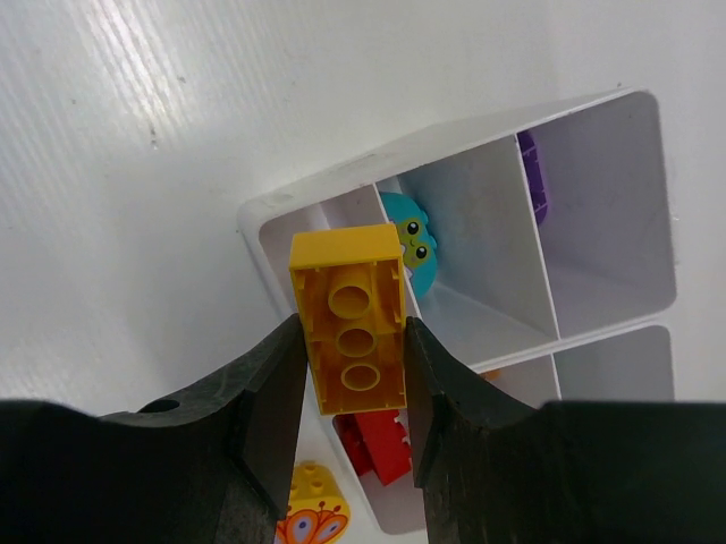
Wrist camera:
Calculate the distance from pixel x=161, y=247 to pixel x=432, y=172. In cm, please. 14.4 centimeters.
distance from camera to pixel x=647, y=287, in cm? 19.5 centimeters.
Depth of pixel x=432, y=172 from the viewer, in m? 0.224 meters.
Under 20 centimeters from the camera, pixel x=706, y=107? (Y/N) N.
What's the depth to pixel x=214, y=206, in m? 0.234 meters.
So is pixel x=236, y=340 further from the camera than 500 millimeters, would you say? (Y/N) N.
